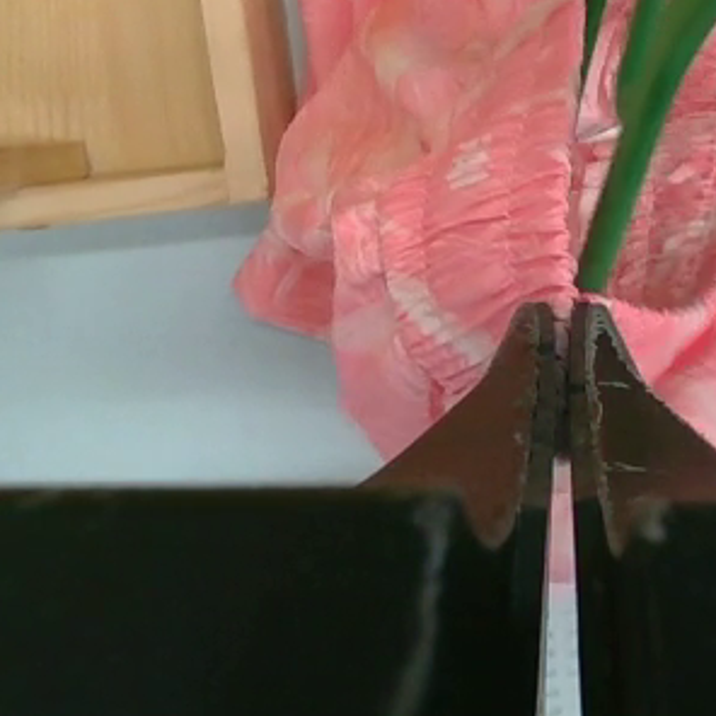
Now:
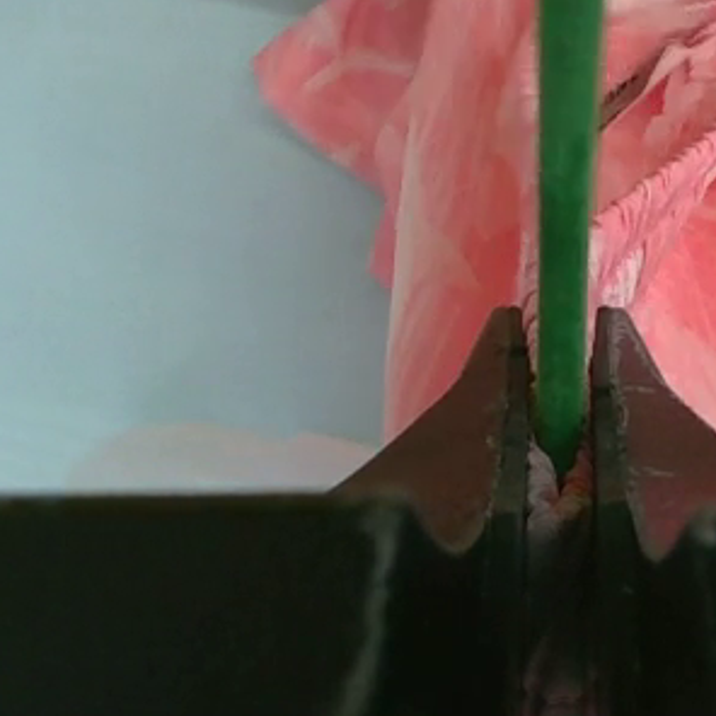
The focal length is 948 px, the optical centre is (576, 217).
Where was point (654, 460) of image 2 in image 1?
on the gripper
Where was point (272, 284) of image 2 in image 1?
[302, 450]
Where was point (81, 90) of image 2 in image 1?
[106, 346]
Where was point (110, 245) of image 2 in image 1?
[166, 459]
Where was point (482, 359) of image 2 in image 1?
on the gripper
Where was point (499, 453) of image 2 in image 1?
on the gripper
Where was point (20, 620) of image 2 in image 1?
on the gripper
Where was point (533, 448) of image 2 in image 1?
on the gripper
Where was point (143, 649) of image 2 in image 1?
on the gripper
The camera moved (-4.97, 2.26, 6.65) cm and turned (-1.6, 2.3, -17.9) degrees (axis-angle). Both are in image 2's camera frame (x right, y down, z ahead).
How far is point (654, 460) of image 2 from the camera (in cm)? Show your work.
In image 1: it moves with the camera, so can't triangulate
Depth by eye ≈ 8.6 cm
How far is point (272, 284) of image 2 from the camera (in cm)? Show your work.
In image 1: (302, 450)
Lens distortion: small
Corrected for the turn = (302, 450) rotated by (1.6, -2.3, 17.9) degrees = (207, 324)
Shift in x = 207 − 272 = -65 px
Pixels from centre = 207 − 576 = -369 px
Depth = (focal length × move right − pixels from centre × move ahead) / shift = (948 × (-4.97) − (-369) × 6.65) / (-65) = (-4711.56 − (-2453.85)) / (-65) = -2257.71 / (-65) = 34.7 cm
